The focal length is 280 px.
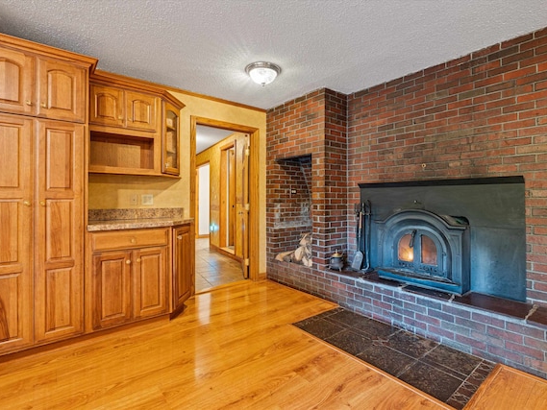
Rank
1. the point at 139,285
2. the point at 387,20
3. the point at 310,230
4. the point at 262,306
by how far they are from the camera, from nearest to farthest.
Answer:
the point at 387,20 < the point at 139,285 < the point at 262,306 < the point at 310,230

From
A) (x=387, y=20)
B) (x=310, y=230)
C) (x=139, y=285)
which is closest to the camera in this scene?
(x=387, y=20)

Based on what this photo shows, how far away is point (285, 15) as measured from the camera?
1968mm

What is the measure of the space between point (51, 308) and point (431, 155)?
11.2ft

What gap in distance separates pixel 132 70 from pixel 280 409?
3117 millimetres

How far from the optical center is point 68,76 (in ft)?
7.11

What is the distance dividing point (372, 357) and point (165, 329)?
5.62 ft

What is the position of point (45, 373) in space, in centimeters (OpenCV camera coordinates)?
(-148, 110, 188)

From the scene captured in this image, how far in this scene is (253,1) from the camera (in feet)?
5.99

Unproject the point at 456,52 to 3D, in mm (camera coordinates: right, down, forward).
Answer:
(1576, -1316, 2413)

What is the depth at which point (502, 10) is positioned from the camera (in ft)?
6.11

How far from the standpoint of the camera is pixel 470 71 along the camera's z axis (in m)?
2.42

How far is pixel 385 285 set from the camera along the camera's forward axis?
2.59 meters

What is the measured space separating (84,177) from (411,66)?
3041mm

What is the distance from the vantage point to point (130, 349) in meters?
2.18

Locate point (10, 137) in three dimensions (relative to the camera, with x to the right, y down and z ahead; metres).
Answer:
(-1.79, -0.46, 1.97)

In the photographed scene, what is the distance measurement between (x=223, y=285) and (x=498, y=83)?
11.6ft

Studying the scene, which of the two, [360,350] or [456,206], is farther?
[456,206]

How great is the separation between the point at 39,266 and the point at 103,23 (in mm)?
1812

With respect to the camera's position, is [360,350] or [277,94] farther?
[277,94]

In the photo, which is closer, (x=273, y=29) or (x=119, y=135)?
(x=273, y=29)

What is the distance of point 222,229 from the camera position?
241 inches

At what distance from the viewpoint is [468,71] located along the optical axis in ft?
7.98
